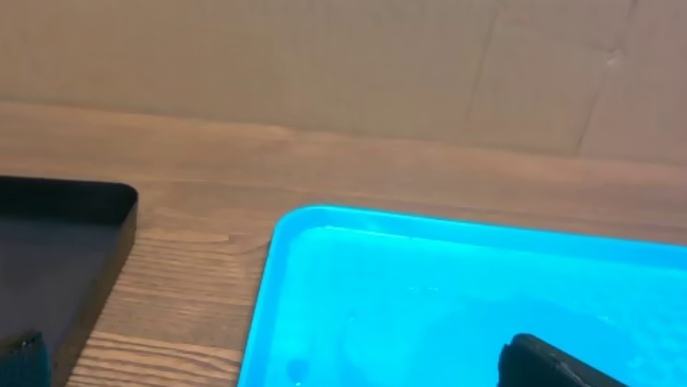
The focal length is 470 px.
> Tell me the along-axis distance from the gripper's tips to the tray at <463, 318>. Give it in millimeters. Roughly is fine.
about 190 millimeters
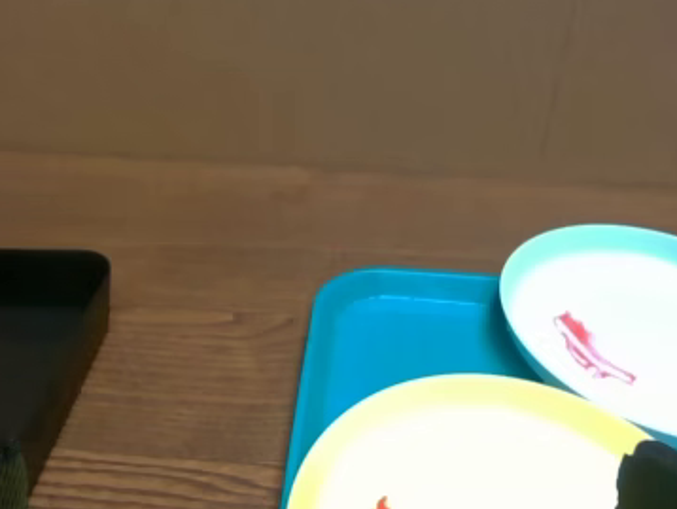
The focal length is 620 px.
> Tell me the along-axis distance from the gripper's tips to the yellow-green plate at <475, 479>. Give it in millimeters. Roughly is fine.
about 142 millimeters
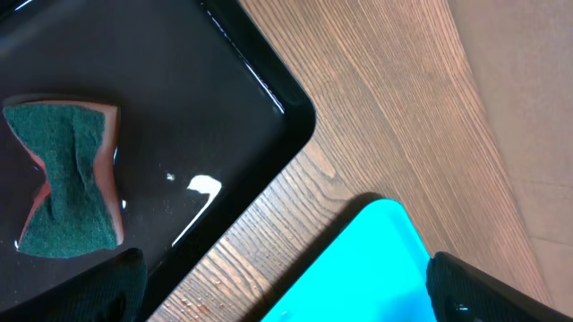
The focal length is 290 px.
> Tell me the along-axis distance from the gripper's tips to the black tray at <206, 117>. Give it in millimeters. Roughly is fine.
about 147 millimeters
